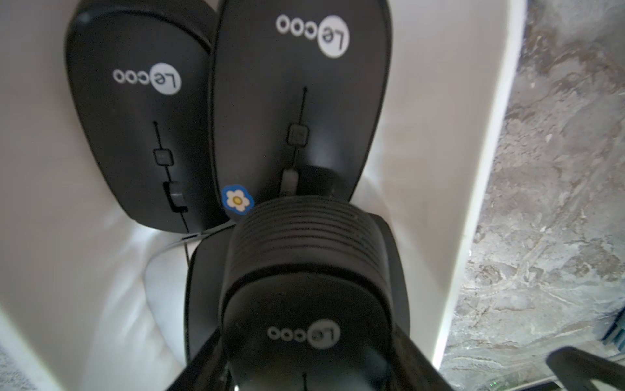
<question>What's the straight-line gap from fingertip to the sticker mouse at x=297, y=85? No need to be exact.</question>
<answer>3 inches, roughly.</answer>
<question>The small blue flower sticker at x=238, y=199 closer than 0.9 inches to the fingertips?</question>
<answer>no</answer>
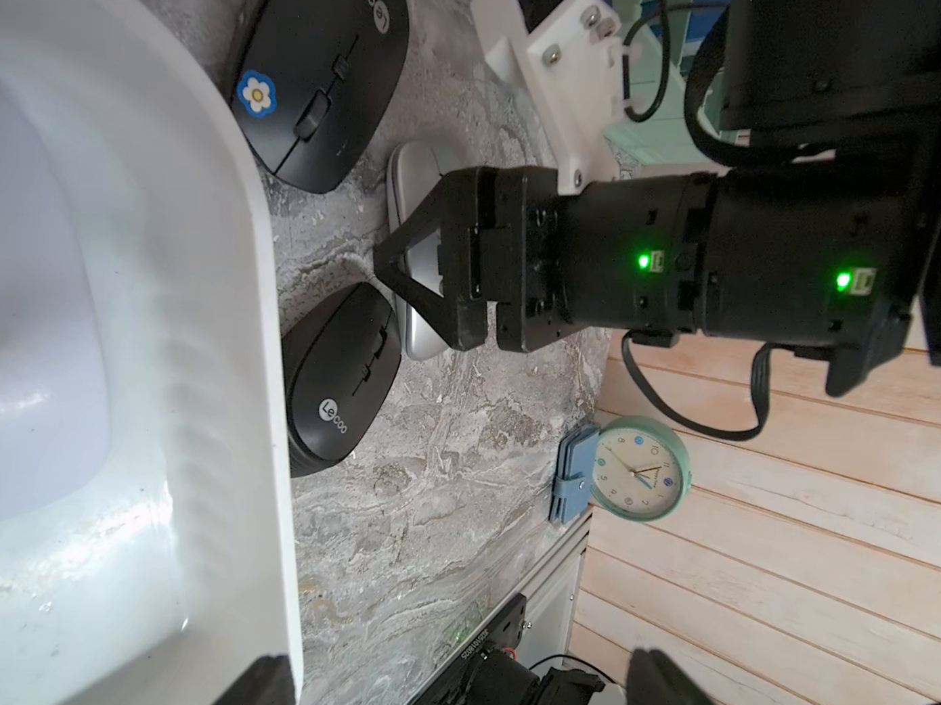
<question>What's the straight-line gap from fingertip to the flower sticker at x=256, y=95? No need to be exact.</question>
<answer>7 inches, roughly.</answer>
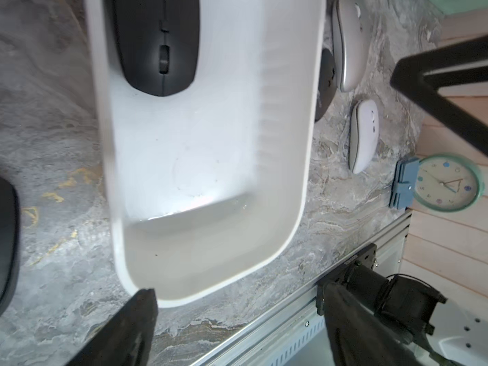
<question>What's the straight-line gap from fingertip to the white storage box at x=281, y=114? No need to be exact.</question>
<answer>6 inches, roughly.</answer>
